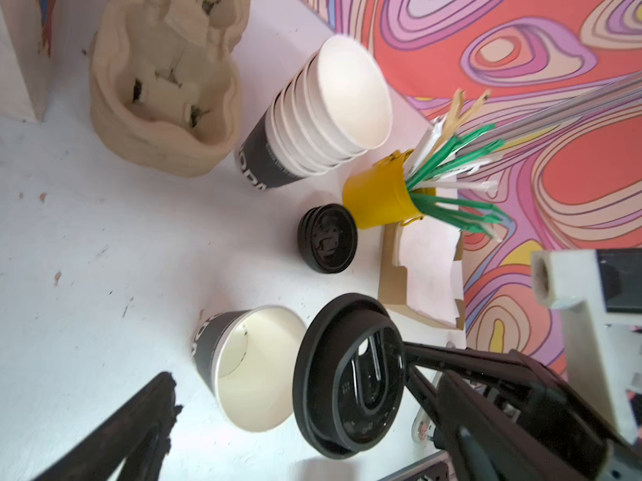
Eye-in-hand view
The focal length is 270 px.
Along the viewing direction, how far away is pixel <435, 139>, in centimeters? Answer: 31.0 cm
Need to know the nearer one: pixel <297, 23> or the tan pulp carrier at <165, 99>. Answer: The tan pulp carrier at <165, 99>
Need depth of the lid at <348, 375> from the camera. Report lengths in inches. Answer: 5.9 in
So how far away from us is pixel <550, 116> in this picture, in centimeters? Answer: 71.0 cm
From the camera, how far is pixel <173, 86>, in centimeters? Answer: 23.9 cm
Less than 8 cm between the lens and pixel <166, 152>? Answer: No
